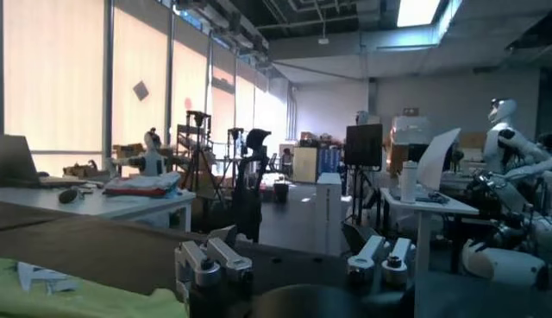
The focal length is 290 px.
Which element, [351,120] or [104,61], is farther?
[351,120]

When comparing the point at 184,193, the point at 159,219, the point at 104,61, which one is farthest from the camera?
the point at 104,61

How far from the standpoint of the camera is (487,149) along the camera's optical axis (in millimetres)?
2421

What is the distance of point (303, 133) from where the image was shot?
8.281 metres

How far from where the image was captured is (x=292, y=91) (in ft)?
27.476

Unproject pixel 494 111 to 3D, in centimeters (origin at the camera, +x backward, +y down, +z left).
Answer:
(-244.4, -45.7, -188.7)

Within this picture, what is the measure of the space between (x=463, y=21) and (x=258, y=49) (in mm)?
4407

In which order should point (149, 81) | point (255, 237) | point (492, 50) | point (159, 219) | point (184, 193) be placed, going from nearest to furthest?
point (184, 193)
point (255, 237)
point (159, 219)
point (149, 81)
point (492, 50)

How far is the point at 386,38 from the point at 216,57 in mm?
3853

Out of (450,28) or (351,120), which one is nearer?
(450,28)

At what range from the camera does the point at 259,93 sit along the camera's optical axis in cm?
846.6

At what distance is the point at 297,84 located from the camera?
27.137 ft

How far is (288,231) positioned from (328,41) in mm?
4871

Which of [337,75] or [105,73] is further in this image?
[337,75]

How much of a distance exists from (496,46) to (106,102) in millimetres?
7142

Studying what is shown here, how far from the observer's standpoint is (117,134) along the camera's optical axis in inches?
172.52

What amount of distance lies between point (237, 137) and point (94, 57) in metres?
2.279

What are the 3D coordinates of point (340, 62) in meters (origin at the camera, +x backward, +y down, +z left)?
(-6.996, -2.490, -1.548)

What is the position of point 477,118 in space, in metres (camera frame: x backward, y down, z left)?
(-7.016, -1.118, -4.981)

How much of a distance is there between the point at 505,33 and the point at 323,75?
4121mm

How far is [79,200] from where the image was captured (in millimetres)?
1137

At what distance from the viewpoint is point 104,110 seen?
4131mm

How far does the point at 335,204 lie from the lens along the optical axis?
1.274 metres
